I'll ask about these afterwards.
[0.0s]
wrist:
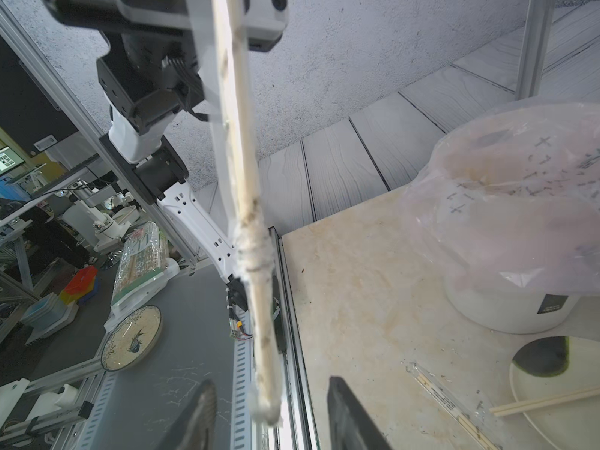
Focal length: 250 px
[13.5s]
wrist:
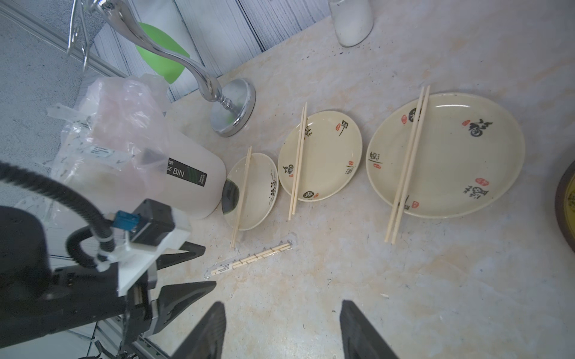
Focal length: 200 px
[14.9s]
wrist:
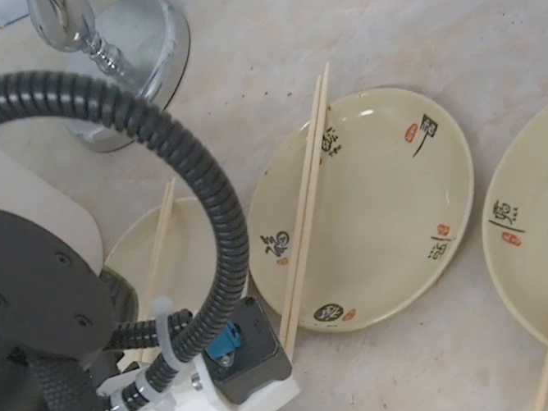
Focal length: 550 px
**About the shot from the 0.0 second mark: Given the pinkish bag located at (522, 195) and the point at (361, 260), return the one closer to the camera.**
The pinkish bag located at (522, 195)

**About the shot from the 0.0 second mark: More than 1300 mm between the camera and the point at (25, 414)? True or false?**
False

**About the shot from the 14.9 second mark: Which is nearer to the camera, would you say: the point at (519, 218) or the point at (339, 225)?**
The point at (519, 218)

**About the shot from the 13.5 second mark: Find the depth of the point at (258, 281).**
About 356 mm

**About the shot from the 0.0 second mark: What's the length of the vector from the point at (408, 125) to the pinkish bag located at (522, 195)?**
About 490 mm

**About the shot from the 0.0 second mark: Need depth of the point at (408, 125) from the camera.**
About 701 mm

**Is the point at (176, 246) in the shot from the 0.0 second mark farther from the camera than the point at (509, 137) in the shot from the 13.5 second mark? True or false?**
True

